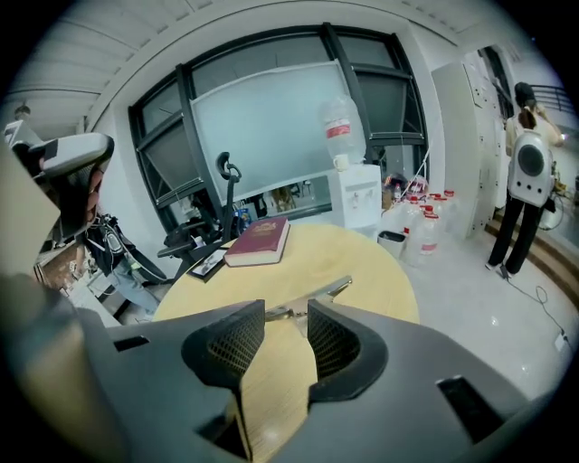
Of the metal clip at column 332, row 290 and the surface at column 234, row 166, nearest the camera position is the metal clip at column 332, row 290.
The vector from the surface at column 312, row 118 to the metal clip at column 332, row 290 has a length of 1509 millimetres.
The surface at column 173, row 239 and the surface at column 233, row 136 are 1306 millimetres apart.
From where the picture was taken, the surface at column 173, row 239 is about 1313 millimetres away.
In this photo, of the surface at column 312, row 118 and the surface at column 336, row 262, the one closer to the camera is the surface at column 336, row 262.
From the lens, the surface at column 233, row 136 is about 1150 millimetres away.
